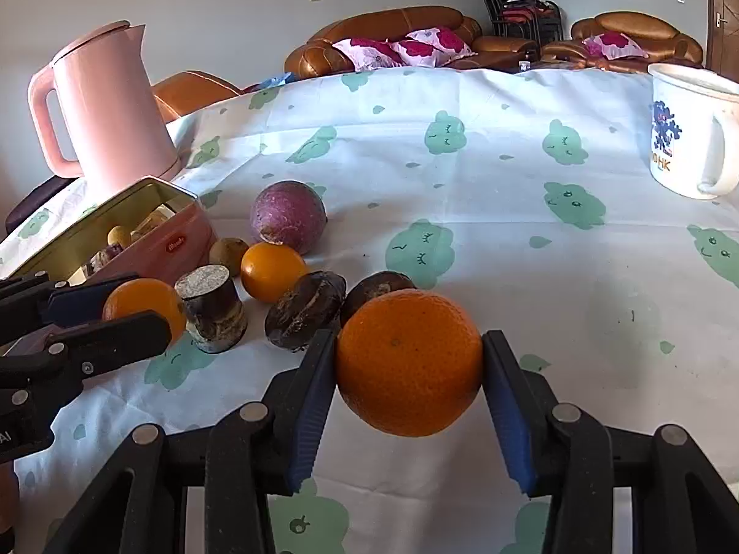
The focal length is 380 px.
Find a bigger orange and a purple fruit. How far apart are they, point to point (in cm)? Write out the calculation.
Bigger orange: pixel (410, 358), depth: about 10.1 cm
Purple fruit: pixel (287, 211), depth: about 22.3 cm
Offset across the image: about 9.0 cm
Depth offset = 22.3 - 10.1 = 12.2 cm
Distance = sqrt(offset across the image^2 + depth offset^2) = sqrt(9.0^2 + 12.2^2) = 15.2 cm
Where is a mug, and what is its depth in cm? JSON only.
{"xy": [697, 108], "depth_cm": 20.6}
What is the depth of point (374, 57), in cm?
228.6
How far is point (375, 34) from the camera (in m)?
2.614
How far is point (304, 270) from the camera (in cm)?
21.0
